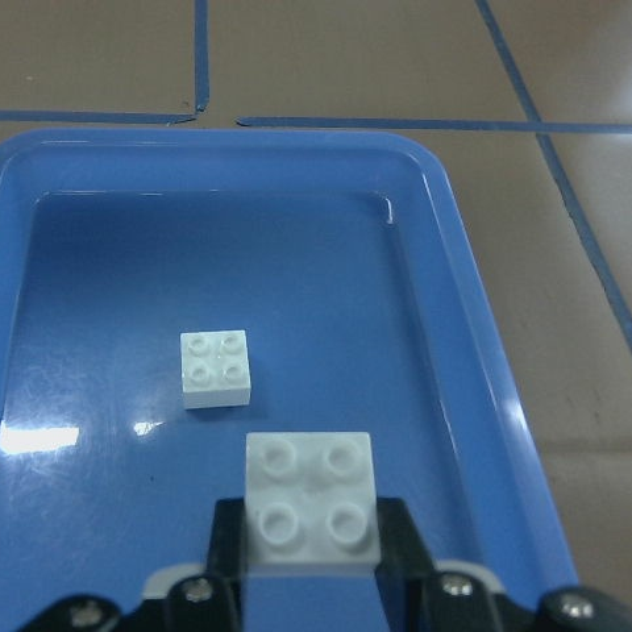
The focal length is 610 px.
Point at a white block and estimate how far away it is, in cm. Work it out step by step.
Pixel: (310, 487)
Edges: (310, 433), (313, 573)
Size in the image = √((313 - 310)² + (573 - 433)²) = 140 px
True size ≈ 3.2 cm
Distance = focal length × true size / size in the image = 610 × 3.2 / 140 = 13.9 cm
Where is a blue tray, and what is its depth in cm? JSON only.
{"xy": [65, 474], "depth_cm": 27.7}
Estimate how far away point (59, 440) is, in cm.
28.6
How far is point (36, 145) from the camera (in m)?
0.347
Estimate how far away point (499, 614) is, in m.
0.105
